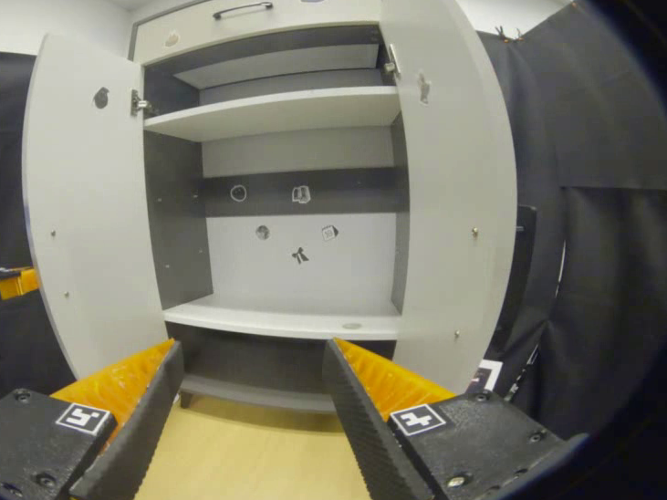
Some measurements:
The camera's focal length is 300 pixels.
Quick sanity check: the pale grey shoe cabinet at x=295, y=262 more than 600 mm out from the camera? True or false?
True
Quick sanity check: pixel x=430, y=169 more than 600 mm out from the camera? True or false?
False
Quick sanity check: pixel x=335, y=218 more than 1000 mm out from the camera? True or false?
False
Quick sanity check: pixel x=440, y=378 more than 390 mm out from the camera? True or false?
False
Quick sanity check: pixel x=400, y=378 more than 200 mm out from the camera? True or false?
False
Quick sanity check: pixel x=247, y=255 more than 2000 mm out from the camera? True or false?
False
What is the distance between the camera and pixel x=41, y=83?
Estimated at 188 mm.
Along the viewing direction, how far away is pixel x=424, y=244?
Roughly 357 mm.
